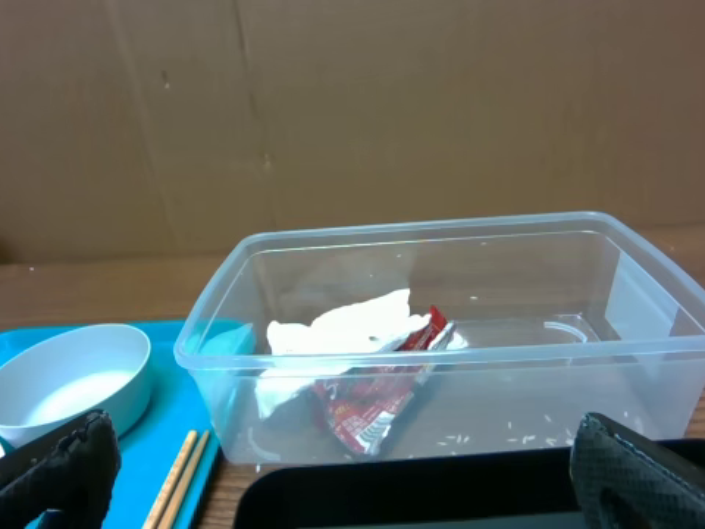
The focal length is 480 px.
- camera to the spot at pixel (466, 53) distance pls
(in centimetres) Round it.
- 52 cm
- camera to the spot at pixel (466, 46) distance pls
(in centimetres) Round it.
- 52 cm
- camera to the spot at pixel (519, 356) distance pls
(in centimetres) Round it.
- 26 cm
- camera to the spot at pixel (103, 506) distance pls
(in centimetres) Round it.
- 9 cm
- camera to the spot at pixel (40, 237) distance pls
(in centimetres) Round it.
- 67 cm
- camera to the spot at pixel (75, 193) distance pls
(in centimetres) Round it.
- 64 cm
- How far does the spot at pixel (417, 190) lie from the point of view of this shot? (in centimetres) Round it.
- 60 cm
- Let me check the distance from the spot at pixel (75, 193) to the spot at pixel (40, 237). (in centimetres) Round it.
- 10 cm
